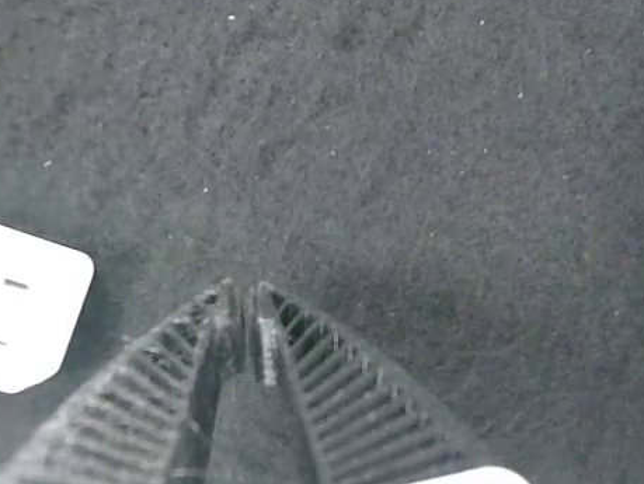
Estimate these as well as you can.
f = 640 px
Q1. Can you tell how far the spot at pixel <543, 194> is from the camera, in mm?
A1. Close to 149 mm.

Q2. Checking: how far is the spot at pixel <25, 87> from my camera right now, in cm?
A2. Estimated at 14 cm.

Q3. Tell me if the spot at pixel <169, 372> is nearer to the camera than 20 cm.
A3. yes

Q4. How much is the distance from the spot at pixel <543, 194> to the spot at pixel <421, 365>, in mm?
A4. The distance is about 48 mm.

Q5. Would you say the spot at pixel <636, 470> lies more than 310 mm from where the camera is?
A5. no

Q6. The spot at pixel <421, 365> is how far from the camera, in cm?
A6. About 15 cm.

